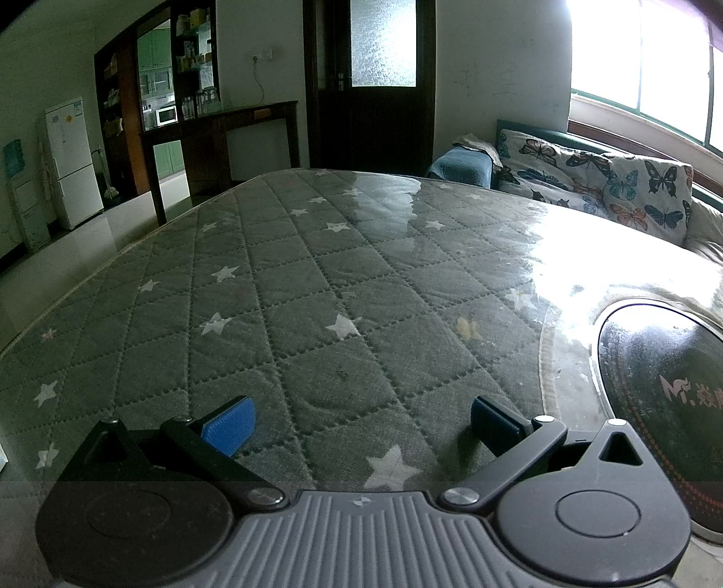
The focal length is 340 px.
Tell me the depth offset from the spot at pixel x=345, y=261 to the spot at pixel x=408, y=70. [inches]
Estimated 60.7 inches.

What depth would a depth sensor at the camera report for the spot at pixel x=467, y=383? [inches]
The depth is 7.2 inches.

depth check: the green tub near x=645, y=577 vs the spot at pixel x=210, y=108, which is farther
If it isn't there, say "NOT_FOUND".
NOT_FOUND

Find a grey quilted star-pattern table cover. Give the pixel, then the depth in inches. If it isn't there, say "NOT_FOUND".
x=316, y=290, 10.2 inches

